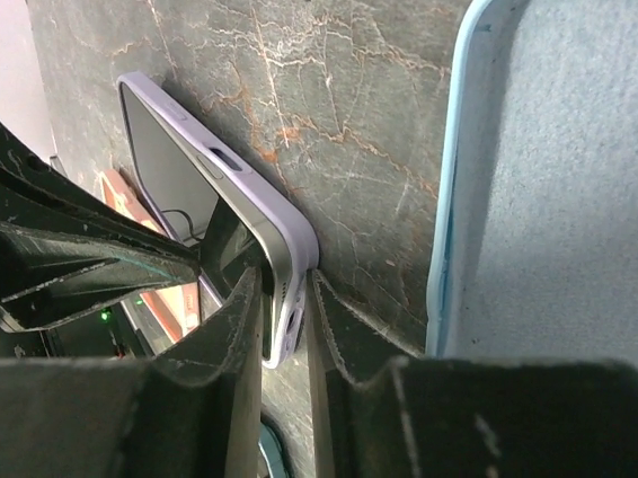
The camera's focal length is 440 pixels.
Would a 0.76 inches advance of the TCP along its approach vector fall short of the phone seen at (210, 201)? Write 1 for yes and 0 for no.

1

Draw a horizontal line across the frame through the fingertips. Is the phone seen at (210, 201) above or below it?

above

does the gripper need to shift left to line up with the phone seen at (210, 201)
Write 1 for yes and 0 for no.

1

